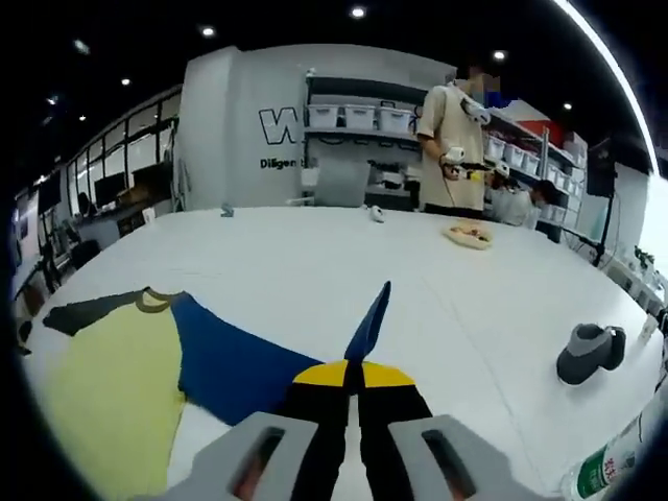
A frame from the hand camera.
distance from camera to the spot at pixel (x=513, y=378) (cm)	21.0
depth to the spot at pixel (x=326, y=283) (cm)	41.9
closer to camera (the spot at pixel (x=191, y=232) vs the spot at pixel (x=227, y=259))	spot at pixel (x=227, y=259)
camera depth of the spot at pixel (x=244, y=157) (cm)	226.8
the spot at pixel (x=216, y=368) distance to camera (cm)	21.4
